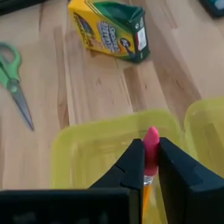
From the point at 23,133, how far is the pink eraser near 151,135 (m)? Round it.
Answer: 0.24 meters
The point at 91,110 is how far from the camera (m)? Round it.
Answer: 0.28 meters
Depth of the pink eraser near 151,135 from the viewer (m)? Round it.
Answer: 0.10 meters
The point at 91,110 from the point at 60,169, distance (m)? Round it.
Answer: 0.08 meters
Let me know the depth of the point at 60,169. In m, please. Round it.
Answer: 0.25 meters
how far between the point at 186,145 and the point at 81,157
In m, please. Round it.
Answer: 0.13 meters
